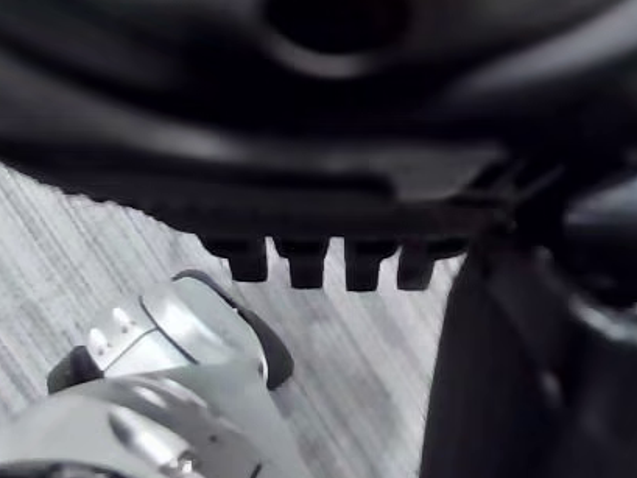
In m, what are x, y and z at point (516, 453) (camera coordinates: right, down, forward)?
(0.021, 0.023, 0.046)

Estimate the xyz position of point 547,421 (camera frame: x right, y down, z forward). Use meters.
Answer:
(0.023, 0.018, 0.044)

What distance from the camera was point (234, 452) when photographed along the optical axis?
0.290ft

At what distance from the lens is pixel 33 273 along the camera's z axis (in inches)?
21.90

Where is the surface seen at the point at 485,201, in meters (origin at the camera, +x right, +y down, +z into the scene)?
(0.022, -0.005, 0.061)

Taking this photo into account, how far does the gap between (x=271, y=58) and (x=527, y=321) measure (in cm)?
3.8

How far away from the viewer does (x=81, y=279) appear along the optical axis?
0.565 m

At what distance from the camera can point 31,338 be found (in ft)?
1.798

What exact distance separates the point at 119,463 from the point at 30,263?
576mm

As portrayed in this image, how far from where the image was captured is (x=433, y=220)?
6.6 centimetres

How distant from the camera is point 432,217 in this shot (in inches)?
2.56

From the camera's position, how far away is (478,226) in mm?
65

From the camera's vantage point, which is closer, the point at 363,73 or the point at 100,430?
the point at 363,73

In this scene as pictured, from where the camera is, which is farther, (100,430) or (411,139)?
(100,430)

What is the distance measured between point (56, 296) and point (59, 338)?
0.162ft

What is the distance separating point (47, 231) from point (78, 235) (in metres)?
0.033

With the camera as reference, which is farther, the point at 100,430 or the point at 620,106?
the point at 100,430

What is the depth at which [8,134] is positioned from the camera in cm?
6.1

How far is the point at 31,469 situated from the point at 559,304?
0.220ft

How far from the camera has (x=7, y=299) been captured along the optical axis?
1.797 feet

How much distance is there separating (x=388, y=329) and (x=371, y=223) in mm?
638
